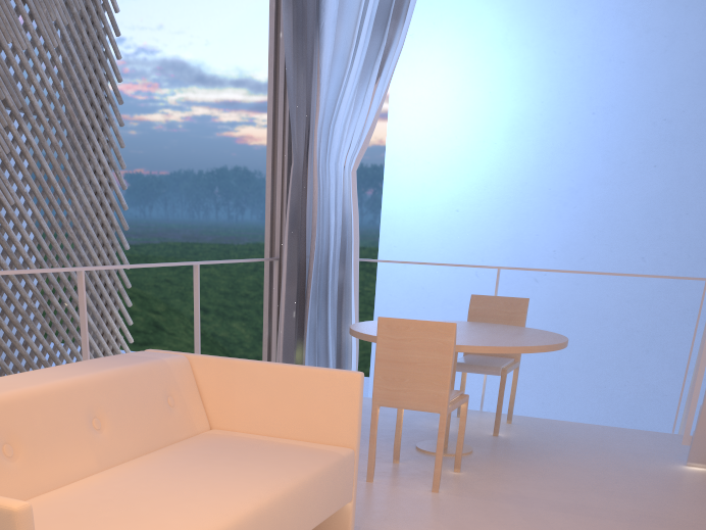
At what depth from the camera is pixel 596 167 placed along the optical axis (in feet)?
29.4

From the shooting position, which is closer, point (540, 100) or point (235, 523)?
point (235, 523)

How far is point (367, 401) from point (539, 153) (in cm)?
633

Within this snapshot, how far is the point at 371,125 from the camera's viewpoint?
3.16 metres

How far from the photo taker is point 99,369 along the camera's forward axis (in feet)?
5.06

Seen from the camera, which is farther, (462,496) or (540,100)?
(540,100)

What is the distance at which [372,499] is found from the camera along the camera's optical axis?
78.4 inches

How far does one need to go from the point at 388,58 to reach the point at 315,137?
33 centimetres

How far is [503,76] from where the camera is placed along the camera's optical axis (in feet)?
30.4

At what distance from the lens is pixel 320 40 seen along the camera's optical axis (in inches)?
127

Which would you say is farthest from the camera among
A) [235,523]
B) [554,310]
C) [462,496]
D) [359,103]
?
[554,310]

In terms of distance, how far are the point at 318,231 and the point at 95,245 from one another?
97.1 inches

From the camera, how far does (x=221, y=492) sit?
50.8 inches

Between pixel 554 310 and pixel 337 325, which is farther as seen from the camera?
pixel 554 310

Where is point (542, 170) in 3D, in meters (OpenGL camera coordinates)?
(1.80, 0.80, -9.14)

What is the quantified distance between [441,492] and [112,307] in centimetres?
374

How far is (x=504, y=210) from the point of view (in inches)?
365

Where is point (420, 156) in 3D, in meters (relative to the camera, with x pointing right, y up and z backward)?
(0.67, 0.98, -9.56)

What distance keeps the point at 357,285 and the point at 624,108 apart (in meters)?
6.33

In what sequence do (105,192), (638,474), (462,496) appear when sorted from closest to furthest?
(462,496), (638,474), (105,192)

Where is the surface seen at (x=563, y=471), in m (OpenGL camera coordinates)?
(0.59, -0.55, -2.36)

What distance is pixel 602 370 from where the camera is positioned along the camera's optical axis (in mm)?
8904

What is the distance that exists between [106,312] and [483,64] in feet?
17.2
